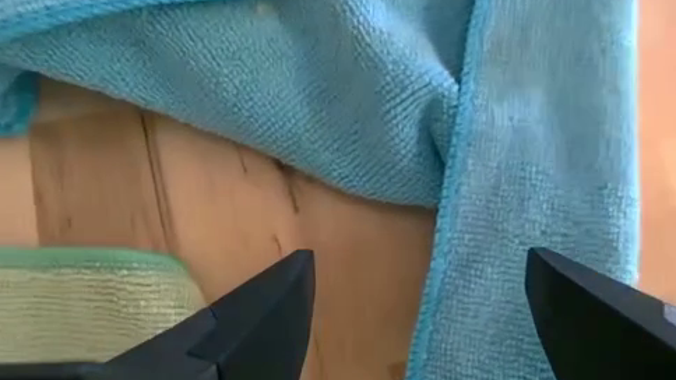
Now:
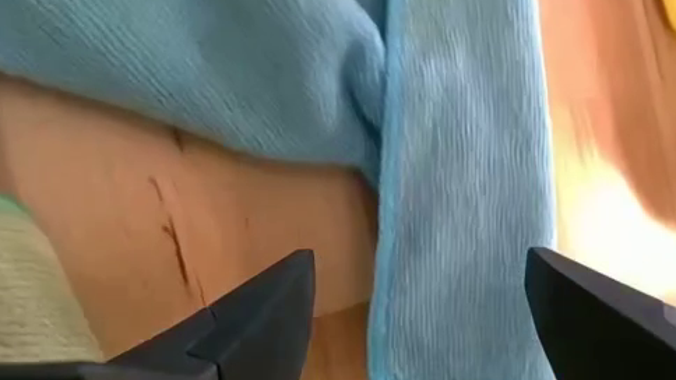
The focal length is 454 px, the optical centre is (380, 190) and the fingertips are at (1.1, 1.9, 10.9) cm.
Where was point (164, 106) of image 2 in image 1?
[280, 149]
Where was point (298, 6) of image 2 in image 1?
[385, 66]
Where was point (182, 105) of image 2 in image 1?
[293, 148]
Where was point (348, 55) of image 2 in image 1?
[427, 105]
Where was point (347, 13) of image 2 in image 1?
[427, 70]
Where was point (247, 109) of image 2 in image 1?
[343, 152]
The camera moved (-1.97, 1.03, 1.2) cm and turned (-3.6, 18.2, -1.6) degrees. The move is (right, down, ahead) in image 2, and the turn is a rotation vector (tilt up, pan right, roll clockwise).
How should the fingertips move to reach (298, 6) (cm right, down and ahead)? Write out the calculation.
In image 1: (385, 66)
Lens distortion: small
With the camera's turn undone = (385, 66) rotated by (3.6, -18.2, 1.6) degrees = (239, 26)
Parallax in x = 239 - 298 = -59 px
Pixels from centre = 239 - 380 = -141 px
Depth = (focal length · move right - pixels from centre · move ahead) / parallax = (454 · (-1.97) - (-141) · 1.2) / (-59) = (-894.38 - (-169.2)) / (-59) = -725.18 / (-59) = 12.3 cm
Right of the camera = (x - centre x) · depth / focal length = (298 - 380) · 12.3 / 454 = -2.2 cm
Down from the camera = (y - centre y) · depth / focal length = (6 - 190) · 12.3 / 454 = -5.0 cm
Offset = (right, down, depth) - fingertips = (-2.2, -5.0, 12.3) - (1.1, 1.9, 10.9) = (-3.3, -6.9, 1.4) cm
Is that point where the fingertips would close? no
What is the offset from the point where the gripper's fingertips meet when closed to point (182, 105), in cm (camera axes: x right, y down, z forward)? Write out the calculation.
In image 1: (293, 148)
Lens distortion: small
With the camera's turn undone = (293, 148) rotated by (3.6, -18.2, 1.6) degrees = (128, 107)
Parallax in x = 128 - 182 = -54 px
Pixels from centre = 128 - 380 = -252 px
Depth = (focal length · move right - pixels from centre · move ahead) / parallax = (454 · (-1.97) - (-252) · 1.2) / (-54) = (-894.38 - (-302.4)) / (-54) = -591.98 / (-54) = 11.0 cm
Right of the camera = (x - centre x) · depth / focal length = (182 - 380) · 11.0 / 454 = -4.8 cm
Down from the camera = (y - centre y) · depth / focal length = (105 - 190) · 11.0 / 454 = -2.1 cm
Offset = (right, down, depth) - fingertips = (-4.8, -2.1, 11.0) - (1.1, 1.9, 10.9) = (-5.9, -4.0, 0.1) cm
Is that point where the fingertips would close? no
